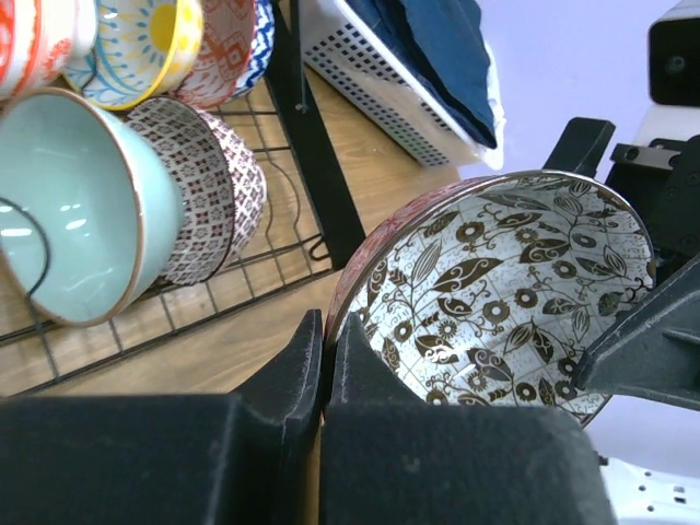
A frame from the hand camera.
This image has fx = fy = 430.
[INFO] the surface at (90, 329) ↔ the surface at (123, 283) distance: 7.7 centimetres
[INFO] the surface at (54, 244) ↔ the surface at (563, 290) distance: 27.2 centimetres
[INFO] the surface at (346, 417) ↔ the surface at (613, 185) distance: 23.9 centimetres
